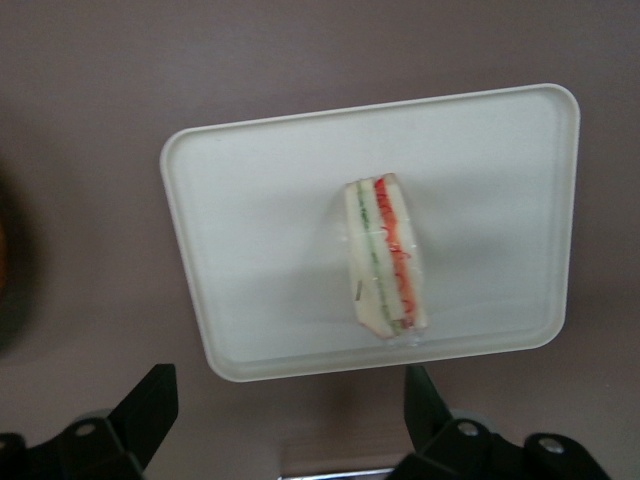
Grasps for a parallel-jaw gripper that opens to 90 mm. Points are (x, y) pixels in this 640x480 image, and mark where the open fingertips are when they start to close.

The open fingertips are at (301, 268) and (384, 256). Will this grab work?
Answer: No

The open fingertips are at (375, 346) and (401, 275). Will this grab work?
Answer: No

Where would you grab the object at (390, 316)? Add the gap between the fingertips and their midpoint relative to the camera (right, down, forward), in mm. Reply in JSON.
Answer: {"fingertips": [[342, 263], [427, 252]], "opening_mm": 75, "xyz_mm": [54, 11, 340]}

